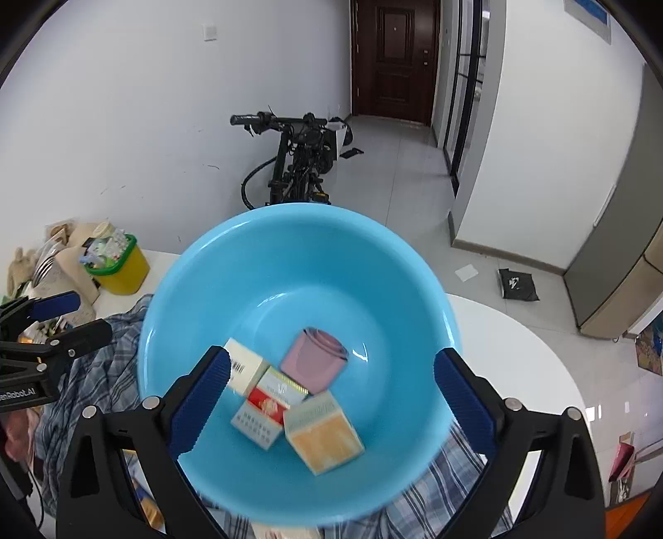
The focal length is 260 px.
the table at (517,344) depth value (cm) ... 30.5
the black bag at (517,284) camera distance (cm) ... 110.6
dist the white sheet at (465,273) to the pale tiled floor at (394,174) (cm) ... 109.7
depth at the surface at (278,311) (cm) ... 31.1
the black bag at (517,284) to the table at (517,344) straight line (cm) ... 109.6
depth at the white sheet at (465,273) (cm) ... 123.7
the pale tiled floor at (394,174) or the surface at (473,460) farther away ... pale tiled floor at (394,174)
